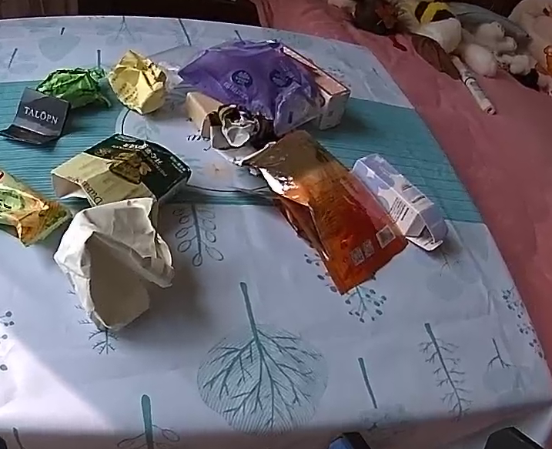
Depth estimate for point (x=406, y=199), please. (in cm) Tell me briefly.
From the lens, point (x=406, y=199) is about 46.3 cm away.
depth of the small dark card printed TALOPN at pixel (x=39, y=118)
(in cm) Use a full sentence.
Relative to the camera, the small dark card printed TALOPN at pixel (x=39, y=118) sits at a depth of 45.4 cm.
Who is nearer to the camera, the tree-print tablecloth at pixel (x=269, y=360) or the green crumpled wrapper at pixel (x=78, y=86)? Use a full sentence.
Between the green crumpled wrapper at pixel (x=78, y=86) and the tree-print tablecloth at pixel (x=269, y=360), the nearer to the camera turns out to be the tree-print tablecloth.
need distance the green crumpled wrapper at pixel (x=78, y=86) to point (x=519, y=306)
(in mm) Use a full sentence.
The distance separating the green crumpled wrapper at pixel (x=78, y=86) and point (x=519, y=306) is roughly 531 mm.
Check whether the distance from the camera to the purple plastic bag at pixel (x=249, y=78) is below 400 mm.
No
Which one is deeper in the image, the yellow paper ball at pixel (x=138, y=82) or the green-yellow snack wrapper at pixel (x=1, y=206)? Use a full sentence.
Of the green-yellow snack wrapper at pixel (x=1, y=206) and the yellow paper ball at pixel (x=138, y=82), the one with the larger depth is the yellow paper ball.
